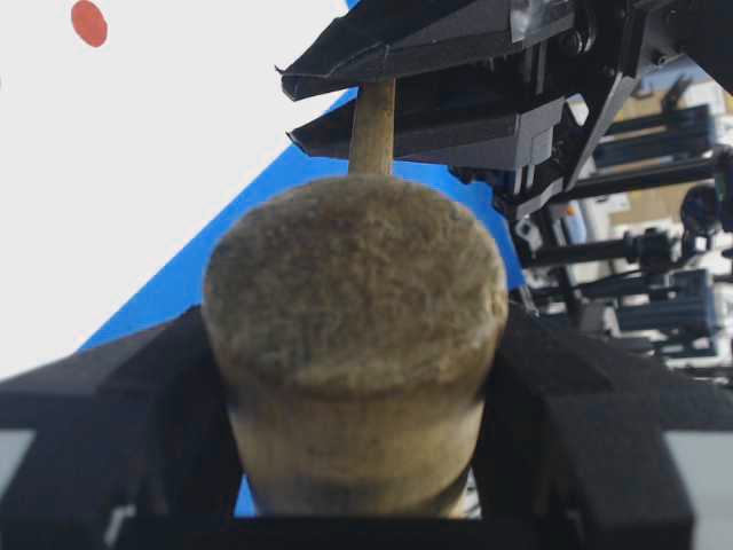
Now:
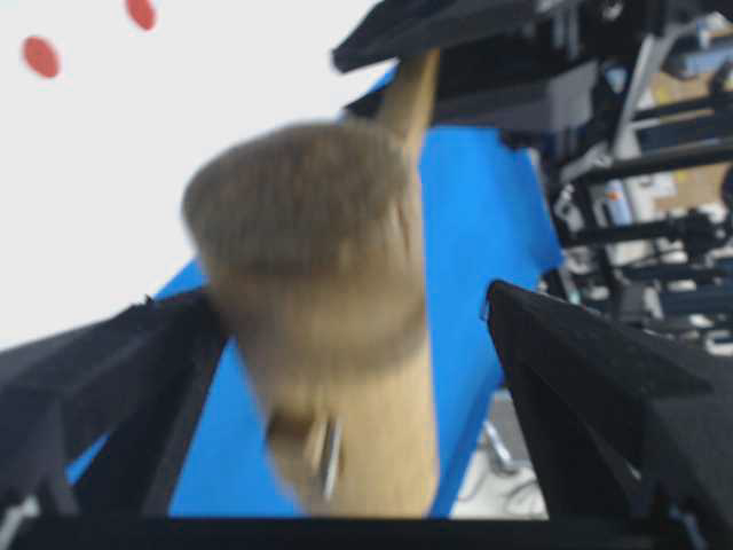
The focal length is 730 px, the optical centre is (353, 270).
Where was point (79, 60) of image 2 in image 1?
[24, 78]
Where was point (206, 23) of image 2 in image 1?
[161, 40]
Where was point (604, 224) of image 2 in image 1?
[562, 242]
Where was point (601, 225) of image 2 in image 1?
[560, 243]
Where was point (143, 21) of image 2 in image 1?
[91, 38]
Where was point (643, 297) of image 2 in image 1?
[602, 316]
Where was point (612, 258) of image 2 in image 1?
[572, 277]
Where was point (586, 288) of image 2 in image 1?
[546, 305]
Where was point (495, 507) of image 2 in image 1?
hidden
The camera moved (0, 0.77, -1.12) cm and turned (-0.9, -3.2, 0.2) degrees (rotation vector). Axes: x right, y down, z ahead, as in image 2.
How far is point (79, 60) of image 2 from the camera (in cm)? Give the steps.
Match in image 1: (24, 78)
Lens distortion: small
Corrected for the turn = (24, 78) rotated by (0.9, 3.2, -0.2) degrees = (70, 71)
Shift in y = 71 - 60 = 11 px
Pixels from centre = 71 - 270 = -199 px
Depth = (focal length × move down - pixels from centre × move ahead) / shift = (730 × 0.77 - (-199) × (-1.12)) / 11 = (562.1 - 222.88) / 11 = 339.22 / 11 = 30.8 cm
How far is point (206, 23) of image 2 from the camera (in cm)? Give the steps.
Match in image 1: (161, 40)
Lens distortion: small
Corrected for the turn = (161, 40) rotated by (0.9, 3.2, -0.2) degrees = (202, 31)
Shift in y = 31 - 23 = 8 px, too small to triangulate
Depth by eye ≈ 38.5 cm
